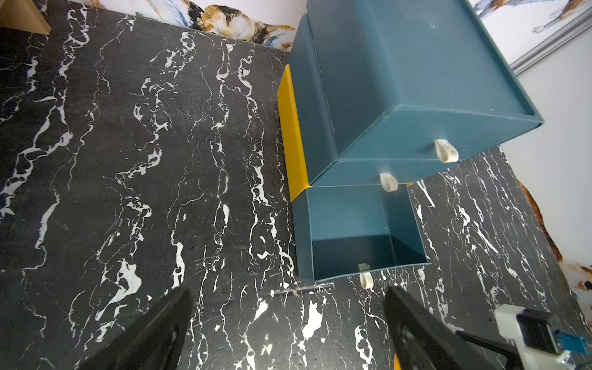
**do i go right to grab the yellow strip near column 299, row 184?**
Yes.

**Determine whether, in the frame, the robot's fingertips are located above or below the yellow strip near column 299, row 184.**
Below.

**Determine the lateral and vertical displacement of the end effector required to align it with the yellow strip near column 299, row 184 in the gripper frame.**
0.013m right; 0.045m down.

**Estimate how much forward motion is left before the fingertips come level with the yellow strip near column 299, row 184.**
Approximately 0.192m.

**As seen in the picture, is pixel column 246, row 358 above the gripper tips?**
No.

